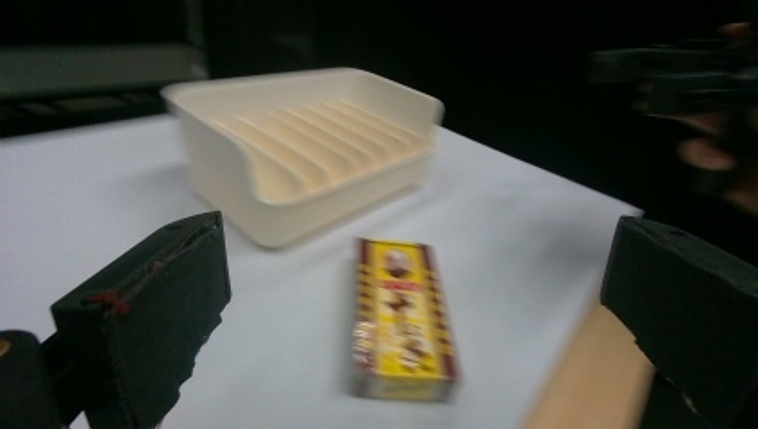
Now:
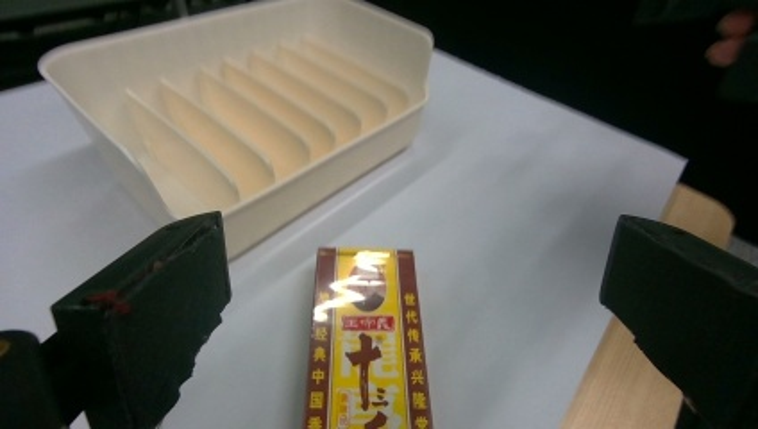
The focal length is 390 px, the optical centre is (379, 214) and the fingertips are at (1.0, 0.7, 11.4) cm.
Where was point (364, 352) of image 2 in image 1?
[400, 302]
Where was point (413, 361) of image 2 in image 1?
[439, 311]
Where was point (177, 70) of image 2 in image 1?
[250, 112]
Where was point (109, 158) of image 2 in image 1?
[197, 169]
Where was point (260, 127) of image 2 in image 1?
[311, 151]
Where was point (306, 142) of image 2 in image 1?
[350, 158]
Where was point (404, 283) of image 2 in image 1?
[428, 263]
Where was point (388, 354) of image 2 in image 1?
[419, 305]
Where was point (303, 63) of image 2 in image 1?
[340, 115]
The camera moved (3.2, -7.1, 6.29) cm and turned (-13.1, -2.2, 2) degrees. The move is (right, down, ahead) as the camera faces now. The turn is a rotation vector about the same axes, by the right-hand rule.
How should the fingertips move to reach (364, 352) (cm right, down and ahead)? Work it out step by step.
Same point in image 1: (400, 302)
Lens distortion: small
Without the rotation = (400, 302) rotated by (13.1, 2.2, -2) degrees = (416, 210)
Disparity in y = 210 - 352 = -142 px
Pixels from centre = 210 - 214 = -4 px
Depth = (focal length · move down - pixels from centre · move ahead) / disparity = (390 · (-7.1) - (-4) · 6.29) / (-142) = (-2769 - (-25.16)) / (-142) = -2743.84 / (-142) = 19.3 cm
Right of the camera = (x - centre x) · depth / focal length = (364 - 379) · 19.3 / 390 = -0.7 cm
Down from the camera = (y - centre y) · depth / focal length = (352 - 214) · 19.3 / 390 = 6.8 cm
From the fingertips = (right, down, depth) - fingertips = (-0.7, 6.8, 19.3) - (1.0, 0.7, 11.4) = (-1.7, 6.1, 7.9) cm
Between the fingers? no
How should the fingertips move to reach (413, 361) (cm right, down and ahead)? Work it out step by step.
Same point in image 1: (439, 311)
Lens distortion: small
Without the rotation = (439, 311) rotated by (13.1, 2.2, -2) degrees = (454, 218)
Disparity in y = 218 - 361 = -143 px
Pixels from centre = 218 - 214 = 4 px
Depth = (focal length · move down - pixels from centre · move ahead) / disparity = (390 · (-7.1) - 4 · 6.29) / (-143) = (-2769 - 25.16) / (-143) = -2794.16 / (-143) = 19.5 cm
Right of the camera = (x - centre x) · depth / focal length = (413 - 379) · 19.5 / 390 = 1.7 cm
Down from the camera = (y - centre y) · depth / focal length = (361 - 214) · 19.5 / 390 = 7.3 cm
From the fingertips = (right, down, depth) - fingertips = (1.7, 7.3, 19.5) - (1.0, 0.7, 11.4) = (0.7, 6.6, 8.1) cm
Between the fingers? no
